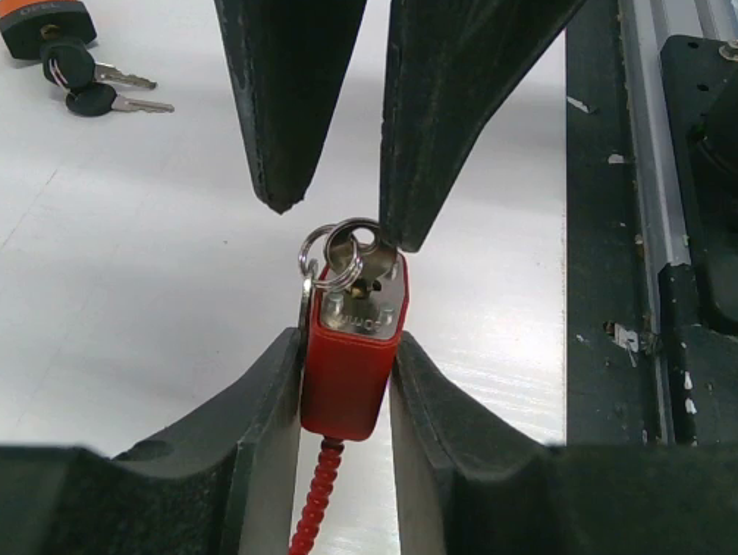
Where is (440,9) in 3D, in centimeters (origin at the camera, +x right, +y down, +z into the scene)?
(1.0, -3.7, 7.7)

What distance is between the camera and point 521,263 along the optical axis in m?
0.247

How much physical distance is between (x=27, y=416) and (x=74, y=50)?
0.610 feet

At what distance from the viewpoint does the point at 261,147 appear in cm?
10.5

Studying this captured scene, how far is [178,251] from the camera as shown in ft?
0.792

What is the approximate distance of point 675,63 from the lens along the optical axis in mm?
320

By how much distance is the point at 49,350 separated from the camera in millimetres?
212

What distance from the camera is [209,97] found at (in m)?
0.298

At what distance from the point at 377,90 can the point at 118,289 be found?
0.558ft

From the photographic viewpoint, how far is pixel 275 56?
0.098m

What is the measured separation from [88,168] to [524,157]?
8.29 inches

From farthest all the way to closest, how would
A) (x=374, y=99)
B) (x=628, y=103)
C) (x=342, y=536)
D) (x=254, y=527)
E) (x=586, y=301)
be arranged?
(x=628, y=103), (x=374, y=99), (x=586, y=301), (x=342, y=536), (x=254, y=527)

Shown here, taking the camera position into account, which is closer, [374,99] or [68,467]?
[68,467]

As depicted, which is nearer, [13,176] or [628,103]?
[13,176]

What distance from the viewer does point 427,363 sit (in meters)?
0.120

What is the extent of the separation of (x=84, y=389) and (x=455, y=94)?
0.590 feet

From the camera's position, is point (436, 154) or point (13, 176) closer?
point (436, 154)

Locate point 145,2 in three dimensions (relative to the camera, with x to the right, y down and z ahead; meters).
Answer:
(-0.138, -0.170, 0.345)

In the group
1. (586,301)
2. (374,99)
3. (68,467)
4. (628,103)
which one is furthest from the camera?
(628,103)

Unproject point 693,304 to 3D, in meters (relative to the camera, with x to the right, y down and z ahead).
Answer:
(0.134, 0.011, 0.237)

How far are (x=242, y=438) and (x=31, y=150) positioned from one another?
0.254 meters

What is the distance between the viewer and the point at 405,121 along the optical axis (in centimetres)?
8.8

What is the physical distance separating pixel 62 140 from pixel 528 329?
0.236 meters
